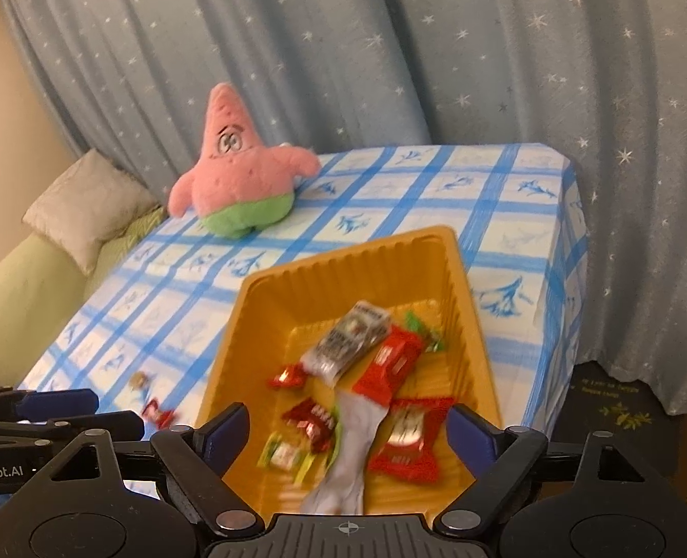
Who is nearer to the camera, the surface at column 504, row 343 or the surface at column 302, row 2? the surface at column 504, row 343
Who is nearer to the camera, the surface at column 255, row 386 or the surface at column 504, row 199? the surface at column 255, row 386
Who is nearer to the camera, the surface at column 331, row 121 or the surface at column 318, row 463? the surface at column 318, row 463
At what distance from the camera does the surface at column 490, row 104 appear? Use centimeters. around 63.8cm
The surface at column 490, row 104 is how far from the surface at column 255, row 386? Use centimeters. around 63.7cm
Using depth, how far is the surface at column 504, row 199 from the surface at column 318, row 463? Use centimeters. around 39.5cm
